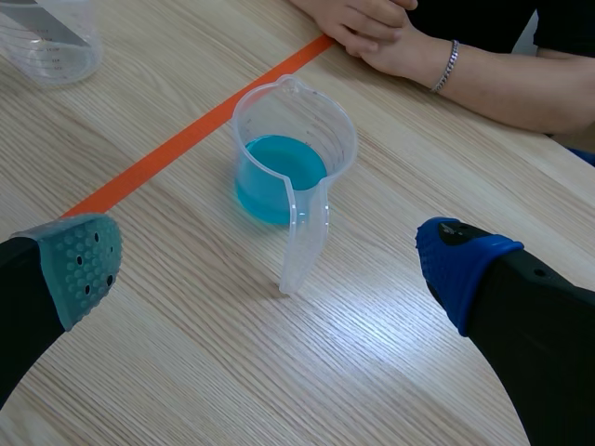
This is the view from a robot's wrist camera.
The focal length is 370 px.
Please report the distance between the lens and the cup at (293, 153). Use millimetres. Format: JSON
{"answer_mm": 330}
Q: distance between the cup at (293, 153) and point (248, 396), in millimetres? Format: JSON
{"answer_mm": 201}
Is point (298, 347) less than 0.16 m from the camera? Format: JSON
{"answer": false}
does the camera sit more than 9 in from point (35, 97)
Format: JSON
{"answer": true}
